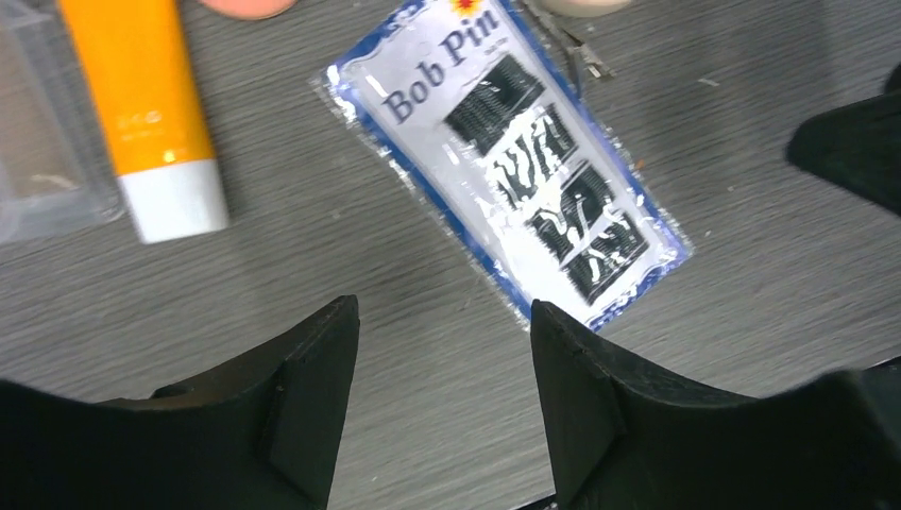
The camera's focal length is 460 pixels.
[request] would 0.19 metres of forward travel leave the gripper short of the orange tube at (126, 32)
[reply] No
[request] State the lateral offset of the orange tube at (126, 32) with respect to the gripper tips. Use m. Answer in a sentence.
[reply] Measured sideways from the fingers, the position of the orange tube at (126, 32) is 0.112 metres left.
